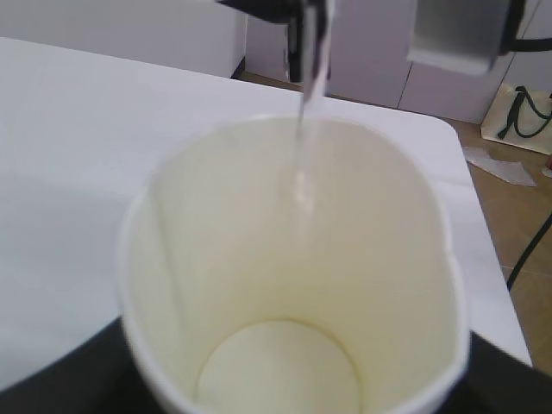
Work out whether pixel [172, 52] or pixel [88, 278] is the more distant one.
pixel [172, 52]
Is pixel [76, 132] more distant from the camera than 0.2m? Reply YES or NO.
YES
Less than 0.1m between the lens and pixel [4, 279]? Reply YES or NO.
NO
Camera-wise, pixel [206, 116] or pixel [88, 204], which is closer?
pixel [88, 204]
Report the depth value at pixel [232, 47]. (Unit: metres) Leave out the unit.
1.842
